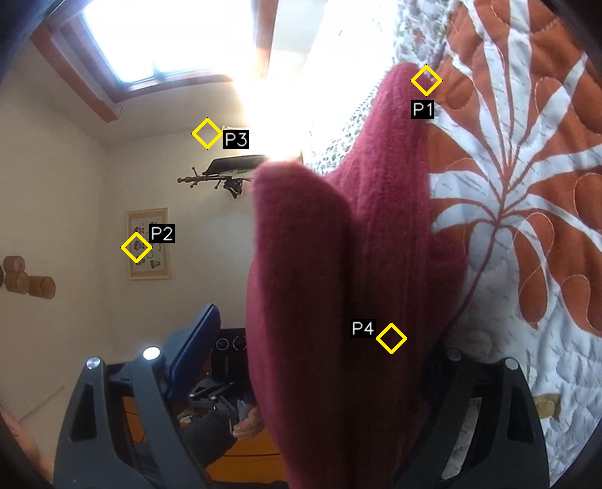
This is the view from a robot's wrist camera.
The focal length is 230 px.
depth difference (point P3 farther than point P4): 2.44 m
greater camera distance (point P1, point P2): Point P2
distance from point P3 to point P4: 3.10 m
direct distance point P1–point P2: 3.16 m
